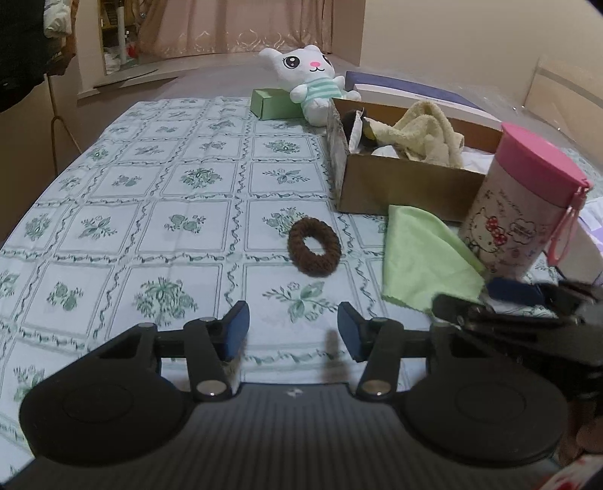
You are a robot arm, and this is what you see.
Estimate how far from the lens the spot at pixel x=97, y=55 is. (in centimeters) 105.5 cm
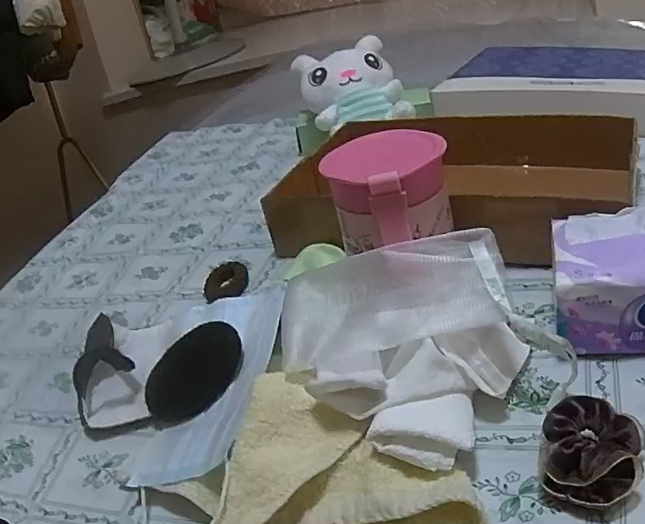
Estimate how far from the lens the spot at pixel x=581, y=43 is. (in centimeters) 115.5 cm
